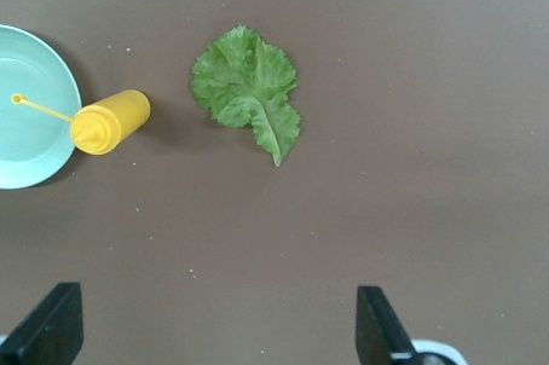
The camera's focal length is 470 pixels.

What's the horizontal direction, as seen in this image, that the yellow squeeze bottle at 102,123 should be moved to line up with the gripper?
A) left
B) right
B)
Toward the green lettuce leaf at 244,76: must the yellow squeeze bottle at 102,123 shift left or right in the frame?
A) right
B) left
A)
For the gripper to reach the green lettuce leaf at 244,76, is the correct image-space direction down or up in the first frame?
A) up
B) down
A)
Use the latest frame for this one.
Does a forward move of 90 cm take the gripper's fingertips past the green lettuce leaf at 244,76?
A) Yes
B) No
A)
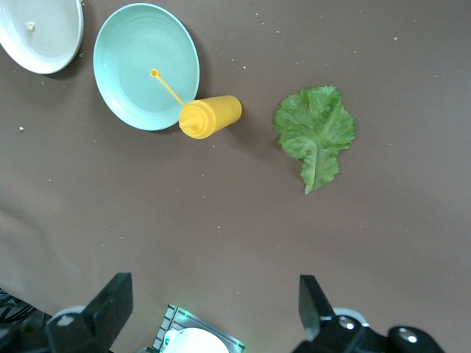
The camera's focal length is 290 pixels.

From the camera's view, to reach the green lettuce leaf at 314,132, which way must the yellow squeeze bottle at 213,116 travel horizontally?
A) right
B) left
A)
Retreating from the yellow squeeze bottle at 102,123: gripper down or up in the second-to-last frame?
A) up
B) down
B)
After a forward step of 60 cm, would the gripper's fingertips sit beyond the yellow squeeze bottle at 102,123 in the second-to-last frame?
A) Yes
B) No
A)
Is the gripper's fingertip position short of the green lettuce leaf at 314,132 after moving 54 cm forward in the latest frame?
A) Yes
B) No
B)
